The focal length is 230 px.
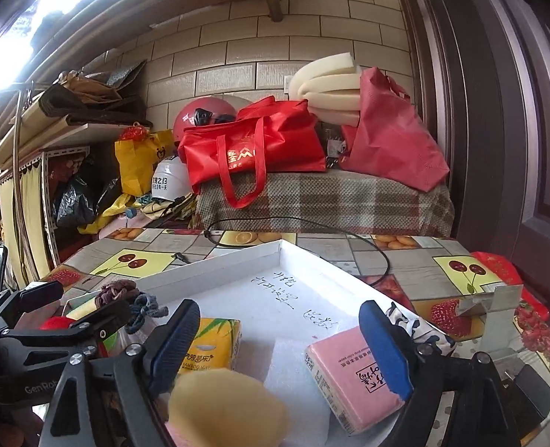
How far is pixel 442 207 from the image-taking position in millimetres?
484

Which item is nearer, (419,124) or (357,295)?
(357,295)

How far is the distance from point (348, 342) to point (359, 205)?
0.474 meters

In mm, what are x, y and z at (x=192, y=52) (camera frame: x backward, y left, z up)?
(-790, 379, 794)

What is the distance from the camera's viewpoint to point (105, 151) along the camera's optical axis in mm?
886

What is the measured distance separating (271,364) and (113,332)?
0.119 m

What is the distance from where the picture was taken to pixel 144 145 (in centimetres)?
70.5

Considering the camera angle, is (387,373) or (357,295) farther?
(357,295)

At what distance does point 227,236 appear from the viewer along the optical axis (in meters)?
0.476

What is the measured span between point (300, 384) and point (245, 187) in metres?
0.500

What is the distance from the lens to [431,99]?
559 mm

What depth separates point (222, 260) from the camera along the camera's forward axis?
27.5cm

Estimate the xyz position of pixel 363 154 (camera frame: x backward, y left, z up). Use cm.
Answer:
(-54.9, -22.7, 18.2)

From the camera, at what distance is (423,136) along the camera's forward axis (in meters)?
0.467

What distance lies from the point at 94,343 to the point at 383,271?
1.205ft

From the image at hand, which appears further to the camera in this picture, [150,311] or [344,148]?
[344,148]

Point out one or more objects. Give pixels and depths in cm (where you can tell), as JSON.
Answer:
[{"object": "metal bracket", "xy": [497, 303]}, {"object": "black-and-white cloth", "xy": [423, 326], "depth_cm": 11.7}, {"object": "shallow white tray", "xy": [215, 263], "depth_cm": 27.0}, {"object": "pink tissue pack", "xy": [352, 375], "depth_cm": 11.1}, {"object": "yellow tissue pack", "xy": [211, 348], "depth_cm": 15.1}]

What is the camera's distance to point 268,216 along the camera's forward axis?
609 mm
